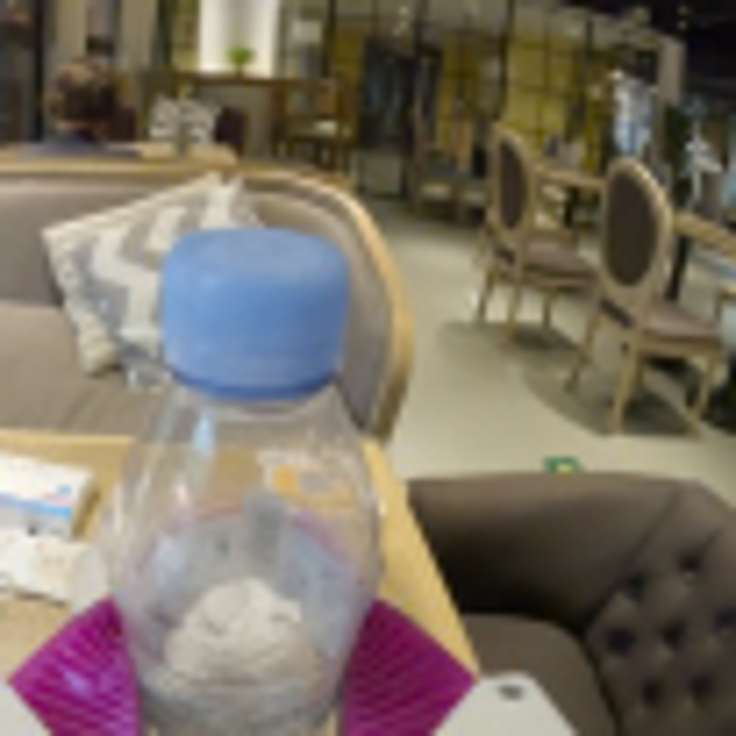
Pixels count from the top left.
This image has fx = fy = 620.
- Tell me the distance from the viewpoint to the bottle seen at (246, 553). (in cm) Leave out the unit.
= 9.3
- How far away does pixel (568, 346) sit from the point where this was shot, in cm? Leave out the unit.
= 308.0
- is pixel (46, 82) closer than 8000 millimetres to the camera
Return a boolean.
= true
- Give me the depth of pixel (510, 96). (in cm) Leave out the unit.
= 586.4
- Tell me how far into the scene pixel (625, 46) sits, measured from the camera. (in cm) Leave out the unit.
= 568.6
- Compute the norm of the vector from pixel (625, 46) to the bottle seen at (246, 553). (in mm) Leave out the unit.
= 7191
